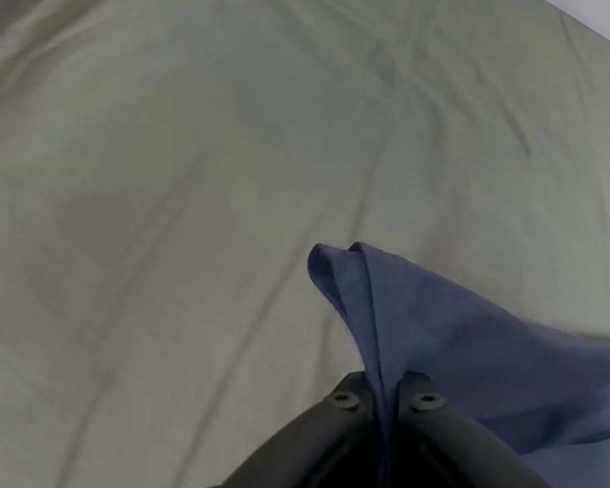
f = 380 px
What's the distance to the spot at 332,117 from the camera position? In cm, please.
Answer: 30.8 centimeters
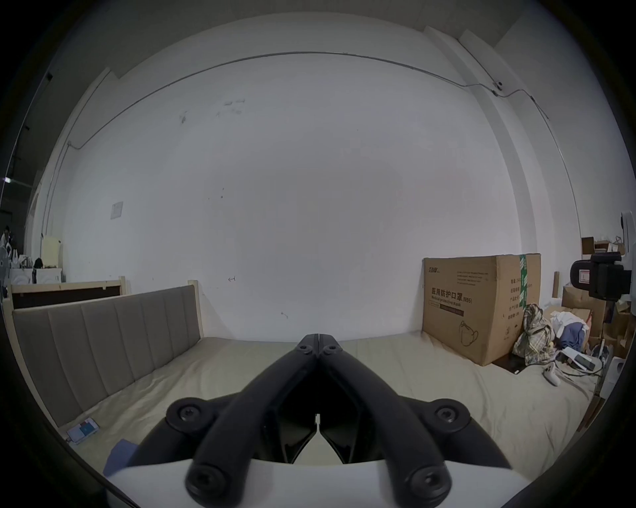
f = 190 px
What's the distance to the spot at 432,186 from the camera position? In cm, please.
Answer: 116.3 centimeters
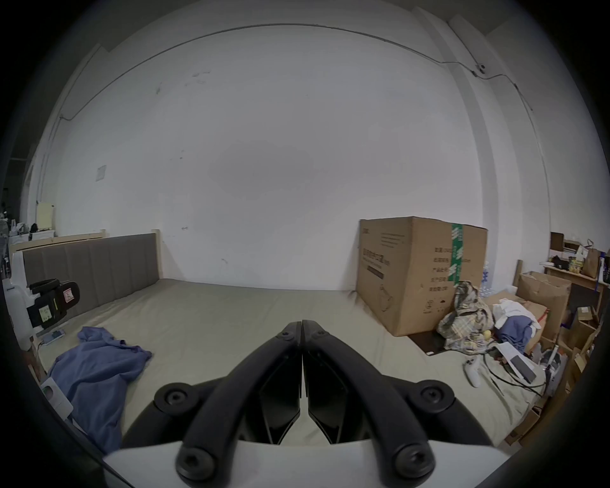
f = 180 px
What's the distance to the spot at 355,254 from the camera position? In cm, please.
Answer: 121.5 centimeters
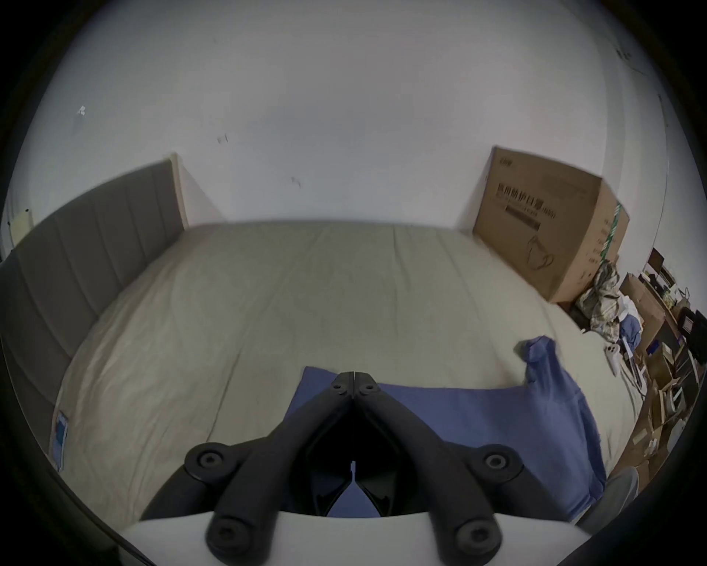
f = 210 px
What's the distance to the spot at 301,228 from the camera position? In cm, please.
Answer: 79.5 centimeters
